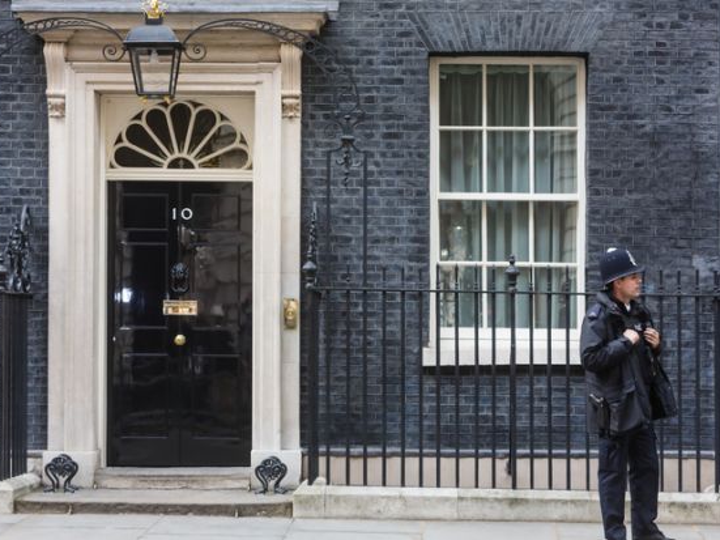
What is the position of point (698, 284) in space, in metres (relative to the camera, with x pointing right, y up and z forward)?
(2.51, -0.11, 9.70)

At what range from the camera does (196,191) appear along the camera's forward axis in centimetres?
1069

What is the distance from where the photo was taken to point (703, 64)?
10.5m

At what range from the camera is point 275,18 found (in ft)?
33.5

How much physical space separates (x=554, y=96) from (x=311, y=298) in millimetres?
2858

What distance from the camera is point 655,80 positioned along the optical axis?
34.4 feet

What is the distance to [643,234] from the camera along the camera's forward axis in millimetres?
10451

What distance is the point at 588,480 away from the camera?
9.64 m

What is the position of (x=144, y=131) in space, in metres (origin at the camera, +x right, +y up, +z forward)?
(-1.79, 1.15, 10.82)

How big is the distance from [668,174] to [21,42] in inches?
209

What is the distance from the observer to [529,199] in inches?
425

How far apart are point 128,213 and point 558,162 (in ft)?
11.8

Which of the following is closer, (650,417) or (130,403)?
(650,417)

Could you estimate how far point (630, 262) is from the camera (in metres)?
8.01

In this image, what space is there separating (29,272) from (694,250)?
5.32m

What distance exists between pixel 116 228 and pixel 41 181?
72 cm

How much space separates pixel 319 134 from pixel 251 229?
3.15 feet

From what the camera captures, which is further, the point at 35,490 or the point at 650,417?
the point at 35,490

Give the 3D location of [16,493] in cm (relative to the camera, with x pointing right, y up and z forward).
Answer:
(-255, -166, 963)

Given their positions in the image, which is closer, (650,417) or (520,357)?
(650,417)

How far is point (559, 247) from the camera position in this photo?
10826mm
